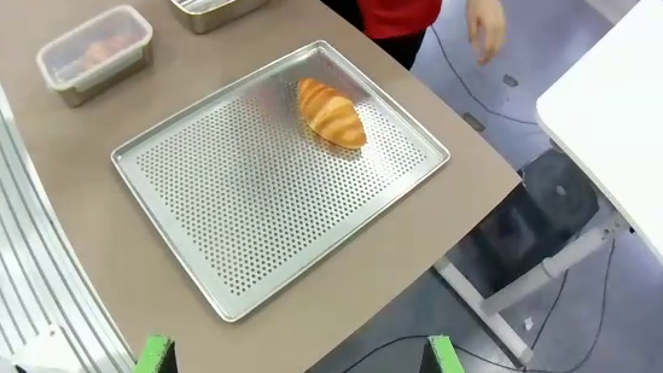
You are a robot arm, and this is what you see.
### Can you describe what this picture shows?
A croissant sits on a metal tray full of small holes on a brown table, with metal containers nearby, a person in red at the top edge and green-tipped gripper fingers at the bottom.

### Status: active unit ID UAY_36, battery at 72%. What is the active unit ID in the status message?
The active unit ID is UAY_36.

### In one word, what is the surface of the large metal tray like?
Perforated

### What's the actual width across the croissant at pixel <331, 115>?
7.2 cm

